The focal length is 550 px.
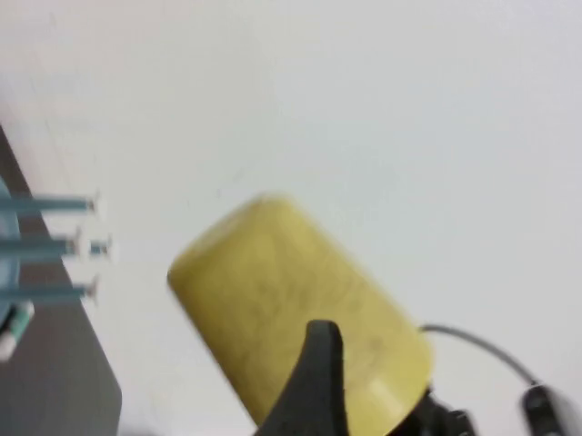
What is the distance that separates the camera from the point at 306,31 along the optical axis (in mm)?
602

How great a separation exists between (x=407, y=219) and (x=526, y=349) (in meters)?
0.35

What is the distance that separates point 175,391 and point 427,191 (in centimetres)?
62.3

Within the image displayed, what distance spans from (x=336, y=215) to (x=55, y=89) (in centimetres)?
38.6

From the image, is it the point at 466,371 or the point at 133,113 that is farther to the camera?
the point at 466,371

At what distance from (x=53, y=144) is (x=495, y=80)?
1.784 feet

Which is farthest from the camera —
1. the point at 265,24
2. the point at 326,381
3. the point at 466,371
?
the point at 466,371

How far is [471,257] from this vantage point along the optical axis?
2.620 feet

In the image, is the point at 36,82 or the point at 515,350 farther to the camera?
the point at 515,350

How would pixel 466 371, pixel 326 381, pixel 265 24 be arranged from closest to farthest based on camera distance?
pixel 326 381
pixel 265 24
pixel 466 371

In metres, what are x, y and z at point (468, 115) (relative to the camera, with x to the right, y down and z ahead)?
(0.207, -0.128, 0.657)

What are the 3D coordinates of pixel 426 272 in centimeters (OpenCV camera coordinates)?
(19.6, 7.2, 81.9)

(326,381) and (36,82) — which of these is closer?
(326,381)

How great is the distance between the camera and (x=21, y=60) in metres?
0.65

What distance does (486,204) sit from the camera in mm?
740

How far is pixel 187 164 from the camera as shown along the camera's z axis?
0.72 meters

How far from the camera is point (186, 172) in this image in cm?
72.6

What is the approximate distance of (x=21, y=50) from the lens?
0.64 m

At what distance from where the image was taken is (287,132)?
26.87 inches

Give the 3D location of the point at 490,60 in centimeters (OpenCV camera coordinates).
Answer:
(21.7, -18.0, 61.3)

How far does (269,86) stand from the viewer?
64.5cm

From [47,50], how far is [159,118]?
142mm

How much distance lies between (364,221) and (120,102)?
0.35 metres
